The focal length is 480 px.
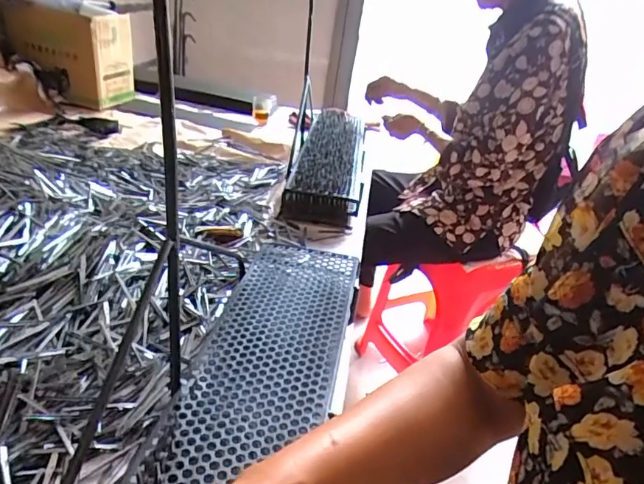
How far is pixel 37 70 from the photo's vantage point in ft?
4.280

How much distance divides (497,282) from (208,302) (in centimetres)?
82.2

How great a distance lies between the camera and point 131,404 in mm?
490

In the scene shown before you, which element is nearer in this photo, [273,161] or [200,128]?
[273,161]

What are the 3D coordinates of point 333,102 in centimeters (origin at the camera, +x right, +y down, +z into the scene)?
(6.1, -74.7, 258.0)

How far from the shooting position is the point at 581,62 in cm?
101.9

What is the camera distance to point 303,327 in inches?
21.62

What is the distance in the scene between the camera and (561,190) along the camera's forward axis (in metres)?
1.164

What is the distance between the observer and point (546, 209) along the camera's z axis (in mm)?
1184

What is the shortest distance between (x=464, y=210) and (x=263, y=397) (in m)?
0.842

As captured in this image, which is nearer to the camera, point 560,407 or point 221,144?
point 560,407

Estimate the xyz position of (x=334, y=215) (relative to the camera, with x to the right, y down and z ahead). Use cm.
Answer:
(2.5, -5.1, 93.7)

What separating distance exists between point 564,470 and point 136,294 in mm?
518

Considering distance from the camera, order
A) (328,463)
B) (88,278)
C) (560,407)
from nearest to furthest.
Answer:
(560,407) < (328,463) < (88,278)

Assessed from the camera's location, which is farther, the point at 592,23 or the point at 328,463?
the point at 592,23

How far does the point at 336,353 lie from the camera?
0.519 metres

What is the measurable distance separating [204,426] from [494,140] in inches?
34.07

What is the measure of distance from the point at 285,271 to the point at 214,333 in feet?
0.547

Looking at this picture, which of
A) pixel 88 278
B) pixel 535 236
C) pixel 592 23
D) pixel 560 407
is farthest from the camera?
pixel 535 236

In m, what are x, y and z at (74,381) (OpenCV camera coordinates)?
(-0.248, 0.140, 0.485)

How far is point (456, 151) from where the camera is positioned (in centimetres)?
109.2

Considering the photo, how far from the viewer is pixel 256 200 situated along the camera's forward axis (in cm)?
99.9

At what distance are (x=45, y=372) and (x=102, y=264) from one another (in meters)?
0.161
